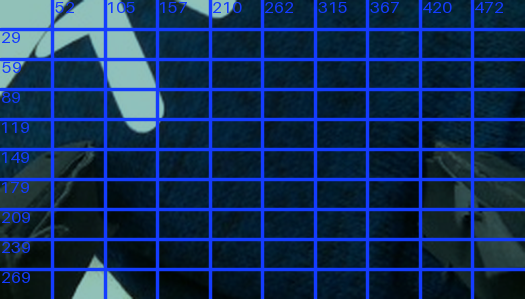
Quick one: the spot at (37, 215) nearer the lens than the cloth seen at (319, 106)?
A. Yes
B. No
A.
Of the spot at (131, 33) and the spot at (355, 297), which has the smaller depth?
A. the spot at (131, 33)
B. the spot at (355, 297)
B.
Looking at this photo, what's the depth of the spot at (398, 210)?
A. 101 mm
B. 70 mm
A.
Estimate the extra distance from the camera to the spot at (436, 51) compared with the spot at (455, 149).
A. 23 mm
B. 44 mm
A.
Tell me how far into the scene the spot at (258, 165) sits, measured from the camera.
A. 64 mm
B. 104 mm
B.
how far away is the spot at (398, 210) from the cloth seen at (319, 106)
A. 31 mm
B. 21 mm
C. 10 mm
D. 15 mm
A.
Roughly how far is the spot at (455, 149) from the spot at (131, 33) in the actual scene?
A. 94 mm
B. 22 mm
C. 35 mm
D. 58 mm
A.
